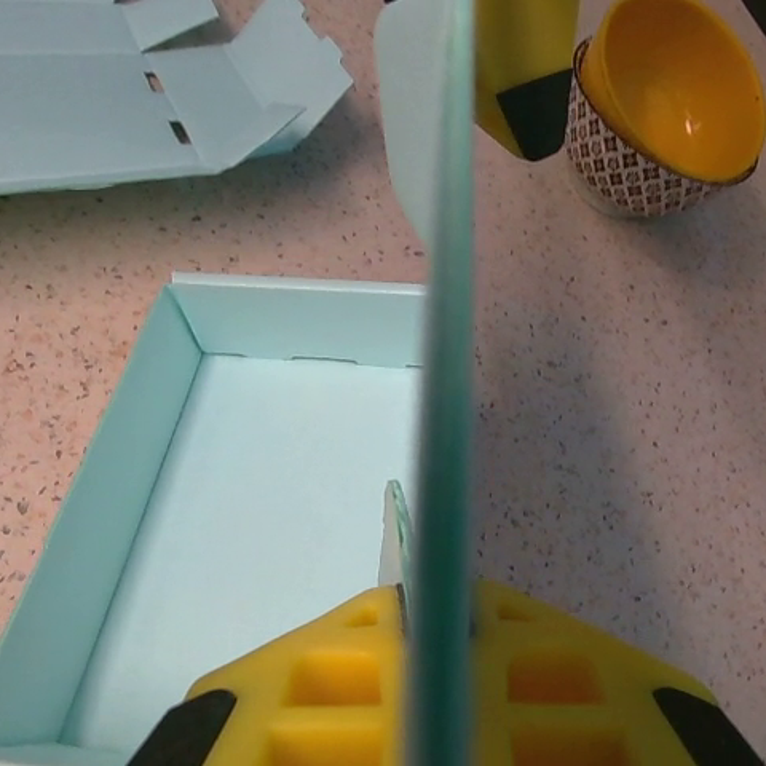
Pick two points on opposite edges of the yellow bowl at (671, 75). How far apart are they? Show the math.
Real span: about 10.8 cm
Opposite edges: (600, 30), (763, 139)
Span in pixels = sqrt((763 - 600)^2 + (139 - 30)^2) = 196 px
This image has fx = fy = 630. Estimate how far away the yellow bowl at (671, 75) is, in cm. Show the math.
Depth = focal length * real span / span in pixels = 630 * 10.8 / 196 = 34.7 cm
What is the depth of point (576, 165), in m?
0.347
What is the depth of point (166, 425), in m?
0.218
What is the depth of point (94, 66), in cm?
30.1
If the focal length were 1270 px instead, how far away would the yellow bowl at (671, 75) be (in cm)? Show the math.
Depth = focal length * real span / span in pixels = 1270 * 10.8 / 196 = 70.0 cm
